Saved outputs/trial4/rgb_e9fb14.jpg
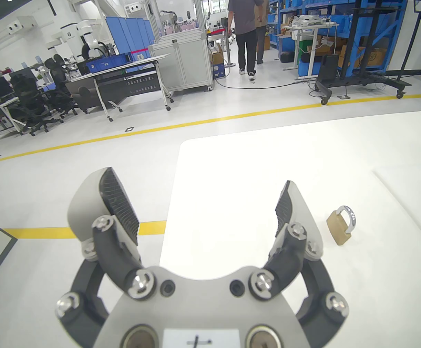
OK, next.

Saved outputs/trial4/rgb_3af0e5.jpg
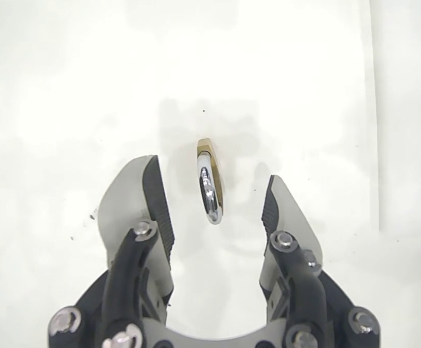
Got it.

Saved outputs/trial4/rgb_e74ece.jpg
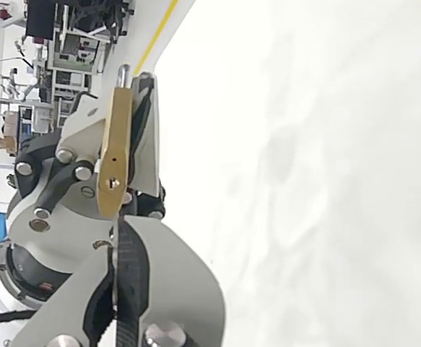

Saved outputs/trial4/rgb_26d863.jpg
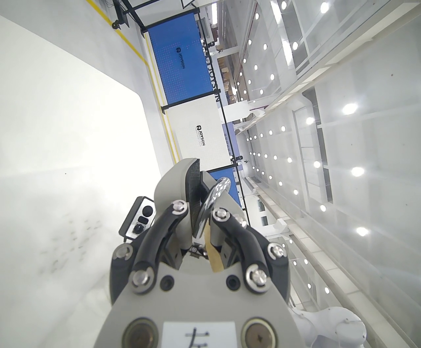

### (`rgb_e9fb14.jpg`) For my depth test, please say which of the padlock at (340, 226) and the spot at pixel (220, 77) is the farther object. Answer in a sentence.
Between the padlock at (340, 226) and the spot at pixel (220, 77), the more distant from the lens is the spot at pixel (220, 77).

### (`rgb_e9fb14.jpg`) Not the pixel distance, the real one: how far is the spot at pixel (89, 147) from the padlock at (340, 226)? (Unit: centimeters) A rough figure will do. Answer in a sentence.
The segment joining the spot at pixel (89, 147) and the padlock at (340, 226) has a length of 277 cm.

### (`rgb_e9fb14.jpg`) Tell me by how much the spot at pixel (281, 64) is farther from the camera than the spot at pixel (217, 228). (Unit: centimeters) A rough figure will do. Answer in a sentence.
The spot at pixel (281, 64) is more remote from the camera than the spot at pixel (217, 228) by 334 cm.

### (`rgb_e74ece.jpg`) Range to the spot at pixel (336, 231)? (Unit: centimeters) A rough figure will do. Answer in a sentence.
Looking through the camera, the spot at pixel (336, 231) is about 28 cm away.

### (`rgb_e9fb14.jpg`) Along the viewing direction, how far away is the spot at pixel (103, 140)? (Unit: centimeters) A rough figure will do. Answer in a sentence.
The distance from the camera to the spot at pixel (103, 140) is 234 cm.

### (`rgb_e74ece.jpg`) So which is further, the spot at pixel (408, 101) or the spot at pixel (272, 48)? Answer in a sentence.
Out of the spot at pixel (408, 101) and the spot at pixel (272, 48), the one further from the camera is the spot at pixel (272, 48).

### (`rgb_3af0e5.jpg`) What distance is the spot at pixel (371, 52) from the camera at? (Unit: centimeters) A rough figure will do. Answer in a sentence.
From the lens, the spot at pixel (371, 52) is about 15 cm away.

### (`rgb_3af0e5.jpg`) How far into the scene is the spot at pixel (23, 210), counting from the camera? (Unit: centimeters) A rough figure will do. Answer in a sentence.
The camera sees the spot at pixel (23, 210) at a depth of 18 cm.

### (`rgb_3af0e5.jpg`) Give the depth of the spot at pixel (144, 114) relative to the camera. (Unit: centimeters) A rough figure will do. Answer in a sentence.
From where the picture was taken, the spot at pixel (144, 114) is about 16 cm away.

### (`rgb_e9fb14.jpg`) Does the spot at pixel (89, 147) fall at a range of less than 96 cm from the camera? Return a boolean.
false

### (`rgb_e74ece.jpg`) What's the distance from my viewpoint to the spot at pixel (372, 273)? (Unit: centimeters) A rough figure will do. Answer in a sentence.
The camera is separated from the spot at pixel (372, 273) by 25 cm.

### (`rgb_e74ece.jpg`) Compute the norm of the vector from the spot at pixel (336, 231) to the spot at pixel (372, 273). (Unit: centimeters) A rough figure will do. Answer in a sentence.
The spot at pixel (372, 273) lies at a distance from the spot at pixel (336, 231) of about 4 cm.

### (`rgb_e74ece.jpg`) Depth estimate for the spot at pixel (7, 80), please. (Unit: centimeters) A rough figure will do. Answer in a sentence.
The range from the camera to the spot at pixel (7, 80) is 589 cm.

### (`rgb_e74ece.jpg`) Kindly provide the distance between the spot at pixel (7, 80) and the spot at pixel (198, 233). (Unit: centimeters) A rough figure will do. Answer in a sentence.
The 3D distance between the spot at pixel (7, 80) and the spot at pixel (198, 233) comes to 645 cm.

